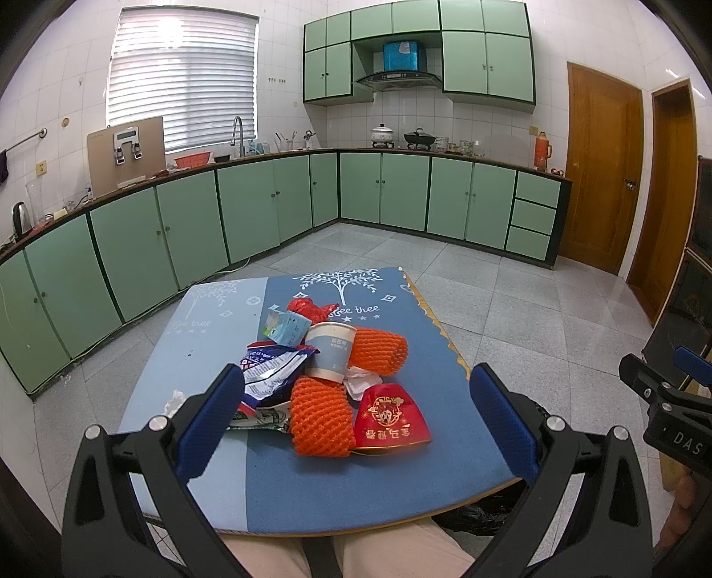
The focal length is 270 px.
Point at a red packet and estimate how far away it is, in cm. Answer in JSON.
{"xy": [392, 420], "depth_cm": 29.2}
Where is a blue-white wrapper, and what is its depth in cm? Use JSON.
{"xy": [272, 371], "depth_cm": 32.6}
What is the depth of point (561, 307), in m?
1.438
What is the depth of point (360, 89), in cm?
225.9
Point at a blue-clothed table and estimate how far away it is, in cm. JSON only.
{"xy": [378, 480], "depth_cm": 25.2}
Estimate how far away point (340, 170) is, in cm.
257.2
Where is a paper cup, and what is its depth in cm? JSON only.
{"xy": [332, 351], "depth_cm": 34.2}
